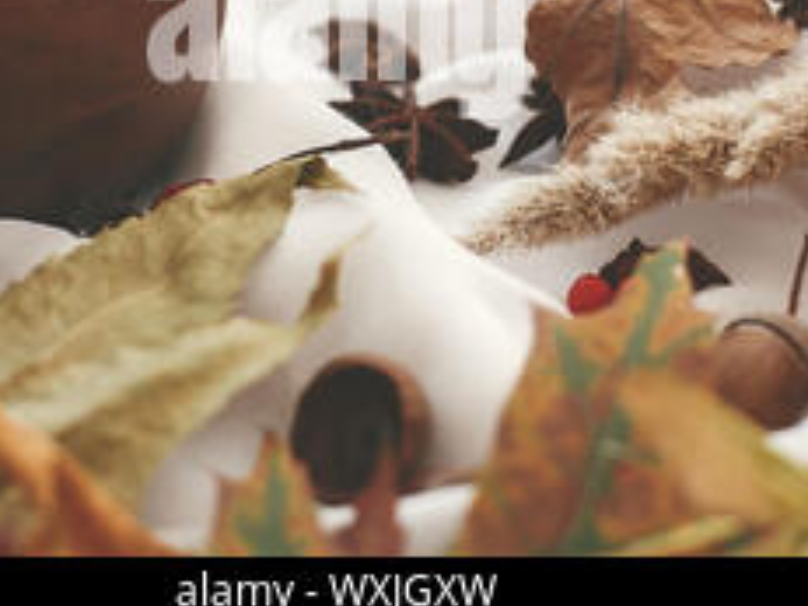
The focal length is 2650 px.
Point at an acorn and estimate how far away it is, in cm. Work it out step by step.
Location: (771, 359)
Endpoints: (753, 418), (806, 236)
Size in the image = sqrt((806 - 753)^2 + (418 - 236)^2) = 190 px
Actual size: about 3.0 cm
Distance from the camera = focal length * actual size / size in the image = 2650 * 3.0 / 190 = 41.8 cm
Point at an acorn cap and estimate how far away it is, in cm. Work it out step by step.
Location: (362, 425)
Endpoints: (313, 481), (407, 373)
Size in the image = sqrt((407 - 313)^2 + (481 - 373)^2) = 143 px
Actual size: about 2.2 cm
Distance from the camera = focal length * actual size / size in the image = 2650 * 2.2 / 143 = 40.8 cm
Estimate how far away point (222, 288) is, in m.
0.422
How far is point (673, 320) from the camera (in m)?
0.392
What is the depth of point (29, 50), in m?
0.436
